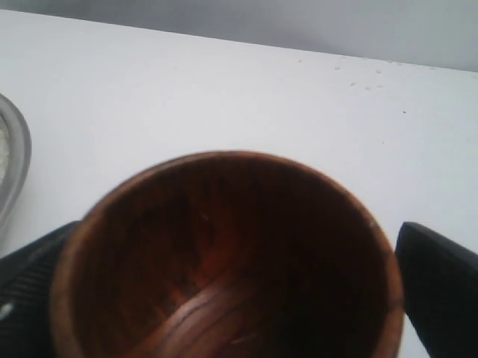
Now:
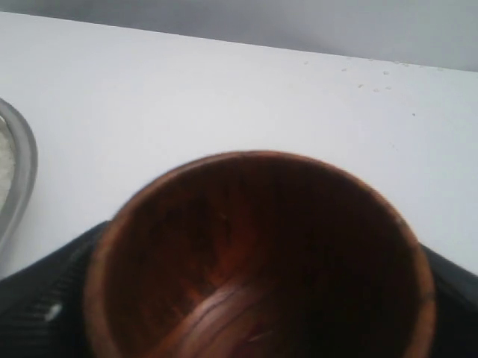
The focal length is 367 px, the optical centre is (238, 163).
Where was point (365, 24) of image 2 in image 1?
[360, 24]
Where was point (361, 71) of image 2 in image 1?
[354, 69]
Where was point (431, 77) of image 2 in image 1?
[423, 77]
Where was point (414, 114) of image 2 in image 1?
[404, 112]
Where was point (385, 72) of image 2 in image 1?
[378, 71]
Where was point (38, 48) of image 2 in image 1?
[38, 44]
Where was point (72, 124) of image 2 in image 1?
[68, 118]
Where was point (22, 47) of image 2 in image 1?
[22, 44]
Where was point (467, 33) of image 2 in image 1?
[461, 33]
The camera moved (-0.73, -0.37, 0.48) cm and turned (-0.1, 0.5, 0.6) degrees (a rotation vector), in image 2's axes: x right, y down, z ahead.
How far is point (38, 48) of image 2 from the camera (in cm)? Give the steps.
Same point in image 1: (38, 44)
Lens distortion: small
Without the rotation = (38, 44) rotated by (0.1, -0.5, -0.6) degrees = (32, 45)
Parallax in x = 32 - 38 = -6 px, too small to triangulate
Depth by eye: about 33.2 cm
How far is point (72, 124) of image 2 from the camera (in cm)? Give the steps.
Same point in image 1: (68, 118)
Lens distortion: small
Without the rotation = (68, 118) rotated by (0.1, -0.5, -0.6) degrees = (64, 119)
Parallax in x = 64 - 72 = -8 px, too small to triangulate
Depth by eye: about 24.3 cm
